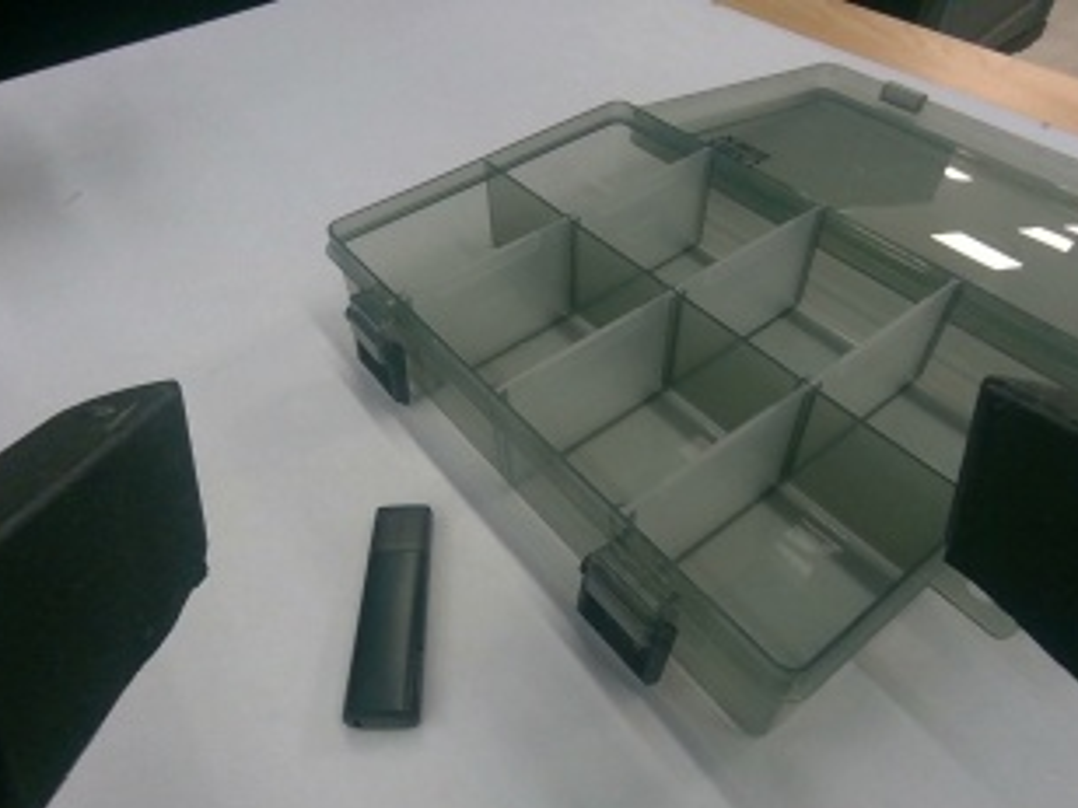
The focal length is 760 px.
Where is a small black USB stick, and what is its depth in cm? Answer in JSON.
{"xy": [390, 613], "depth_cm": 19.3}
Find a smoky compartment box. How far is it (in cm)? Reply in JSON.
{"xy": [687, 404], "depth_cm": 24.3}
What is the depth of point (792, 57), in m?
0.400
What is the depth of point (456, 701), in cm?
18.6
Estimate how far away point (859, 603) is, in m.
0.195
